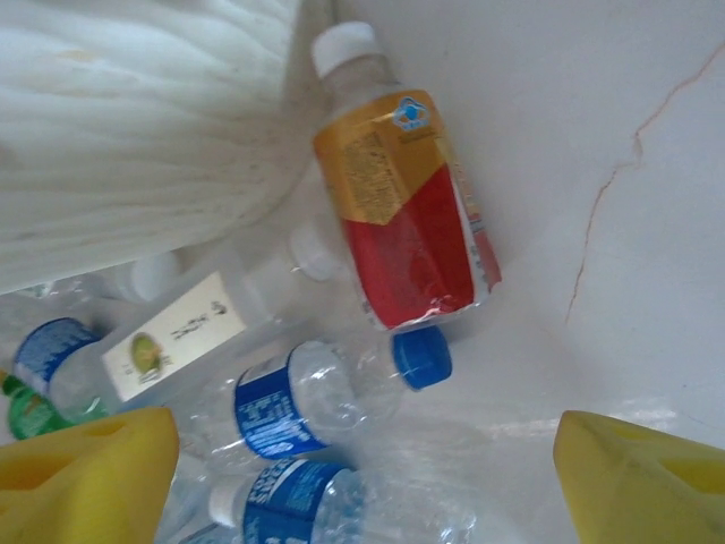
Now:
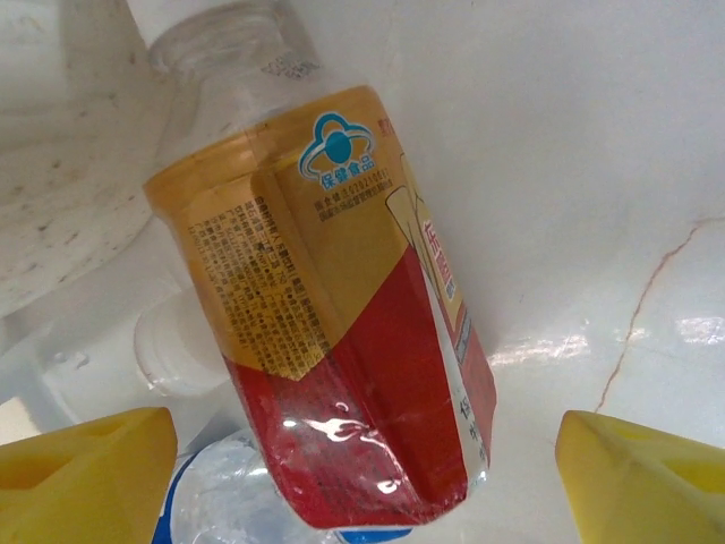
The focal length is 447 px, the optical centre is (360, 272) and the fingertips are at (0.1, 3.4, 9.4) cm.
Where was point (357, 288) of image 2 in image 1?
[417, 176]
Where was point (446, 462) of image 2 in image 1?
[462, 274]
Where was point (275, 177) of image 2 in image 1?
[382, 122]
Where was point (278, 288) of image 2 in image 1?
[379, 174]
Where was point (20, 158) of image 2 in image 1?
[259, 124]
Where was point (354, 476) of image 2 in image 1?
[412, 279]
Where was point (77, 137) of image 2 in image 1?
[280, 120]
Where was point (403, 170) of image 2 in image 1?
[444, 132]
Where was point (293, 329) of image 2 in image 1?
[385, 195]
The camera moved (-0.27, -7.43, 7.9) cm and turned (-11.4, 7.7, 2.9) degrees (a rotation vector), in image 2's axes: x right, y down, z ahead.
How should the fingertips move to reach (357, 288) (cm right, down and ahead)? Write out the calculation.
Match in image 1: (417, 176)
Lens distortion: small
Corrected for the turn = (417, 176) rotated by (11.4, -7.7, -2.9) degrees = (351, 77)
Parallax in y = 77 - 288 = -211 px
Pixels from centre = 77 - 272 = -195 px
Depth = (focal length · move down - pixels from centre · move ahead) / parallax = (447 · (-7.43) - (-195) · 7.9) / (-211) = (-3321.21 - (-1540.5)) / (-211) = -1780.71 / (-211) = 8.4 cm
Right of the camera = (x - centre x) · depth / focal length = (357 - 360) · 8.4 / 447 = -0.1 cm
Down from the camera = (y - centre y) · depth / focal length = (288 - 272) · 8.4 / 447 = 0.3 cm
From the fingertips = (right, down, depth) - fingertips = (-0.1, 0.3, 8.4) - (0.1, 3.4, 9.4) = (-0.2, -3.1, -1.0) cm
Between the fingers? no
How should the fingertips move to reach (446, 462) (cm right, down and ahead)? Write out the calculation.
Match in image 1: (462, 274)
Lens distortion: small
Corrected for the turn = (462, 274) rotated by (11.4, -7.7, -2.9) degrees = (399, 181)
Parallax in y = 181 - 462 = -281 px
Pixels from centre = 181 - 272 = -91 px
Depth = (focal length · move down - pixels from centre · move ahead) / parallax = (447 · (-7.43) - (-91) · 7.9) / (-281) = (-3321.21 - (-718.9)) / (-281) = -2602.31 / (-281) = 9.3 cm
Right of the camera = (x - centre x) · depth / focal length = (446 - 360) · 9.3 / 447 = 1.8 cm
Down from the camera = (y - centre y) · depth / focal length = (462 - 272) · 9.3 / 447 = 4.0 cm
From the fingertips = (right, down, depth) - fingertips = (1.8, 4.0, 9.3) - (0.1, 3.4, 9.4) = (1.7, 0.6, -0.1) cm
Between the fingers? yes
